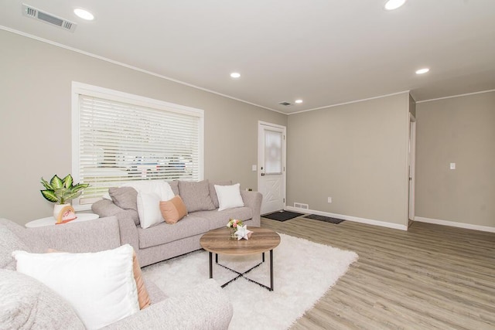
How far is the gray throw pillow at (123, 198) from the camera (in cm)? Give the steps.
Opposite edges: (108, 193), (137, 193)
Physical size ≈ 34.8 cm
Size in the image = 137 − 108 = 29 px
Focal length ≈ 230 px
Distance from the camera = focal length × physical size / size in the image = 230 × 34.8 / 29 = 276.0 cm
